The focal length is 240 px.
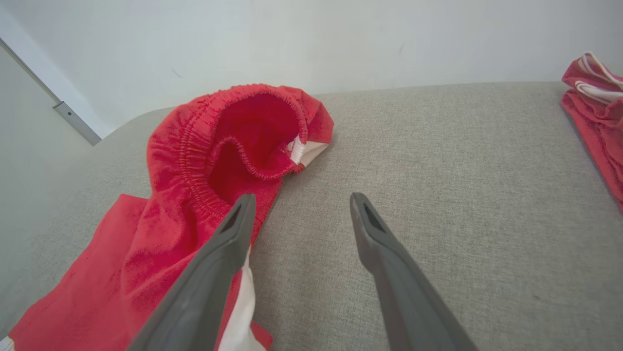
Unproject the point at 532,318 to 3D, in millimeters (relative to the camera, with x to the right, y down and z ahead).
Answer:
(102, 67, 105)

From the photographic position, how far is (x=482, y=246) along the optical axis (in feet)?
0.434

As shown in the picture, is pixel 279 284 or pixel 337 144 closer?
pixel 279 284

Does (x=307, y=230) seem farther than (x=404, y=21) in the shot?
No

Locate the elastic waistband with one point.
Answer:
[192,161]

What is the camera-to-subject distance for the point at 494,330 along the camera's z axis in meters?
0.106

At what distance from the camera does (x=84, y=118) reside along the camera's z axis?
87.7cm

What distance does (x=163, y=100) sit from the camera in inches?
27.46

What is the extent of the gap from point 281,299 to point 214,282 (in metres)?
0.087

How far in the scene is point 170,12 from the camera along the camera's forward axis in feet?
1.620

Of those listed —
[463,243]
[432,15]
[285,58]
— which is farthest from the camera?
[285,58]

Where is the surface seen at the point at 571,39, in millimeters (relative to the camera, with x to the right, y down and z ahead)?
(355, -183, 302)

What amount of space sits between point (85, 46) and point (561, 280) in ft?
3.404

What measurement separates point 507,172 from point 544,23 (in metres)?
0.306

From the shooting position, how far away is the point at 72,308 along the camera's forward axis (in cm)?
16.2

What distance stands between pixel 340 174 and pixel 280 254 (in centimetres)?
7.9

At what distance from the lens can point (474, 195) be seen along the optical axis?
0.156 meters

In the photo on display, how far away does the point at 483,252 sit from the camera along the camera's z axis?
13.0cm
